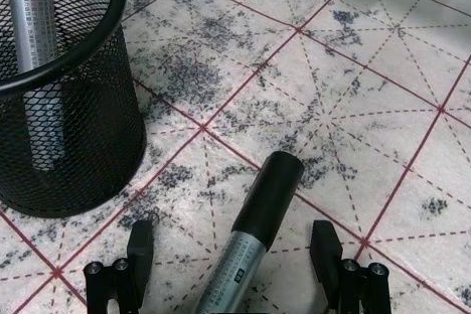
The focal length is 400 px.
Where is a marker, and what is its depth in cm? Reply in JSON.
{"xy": [249, 244], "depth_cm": 16.8}
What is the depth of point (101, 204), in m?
0.192
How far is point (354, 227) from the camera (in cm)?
18.8
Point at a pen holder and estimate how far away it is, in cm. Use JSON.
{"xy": [87, 139], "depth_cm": 15.8}
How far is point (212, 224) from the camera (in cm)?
18.8
